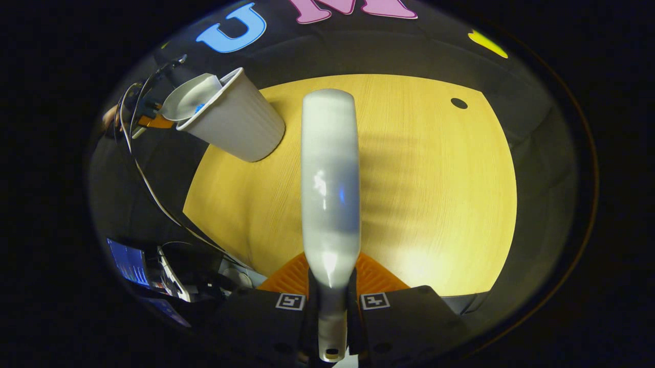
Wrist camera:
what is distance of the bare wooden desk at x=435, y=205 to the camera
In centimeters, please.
Estimated at 27 cm.
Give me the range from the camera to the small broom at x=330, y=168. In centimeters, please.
Close to 9 cm.
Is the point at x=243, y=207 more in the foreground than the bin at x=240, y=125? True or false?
False
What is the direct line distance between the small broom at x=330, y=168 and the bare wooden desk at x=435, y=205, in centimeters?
Estimated: 27 cm.
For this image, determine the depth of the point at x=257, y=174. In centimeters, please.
I'd estimate 42 cm.
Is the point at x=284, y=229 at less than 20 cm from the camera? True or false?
False
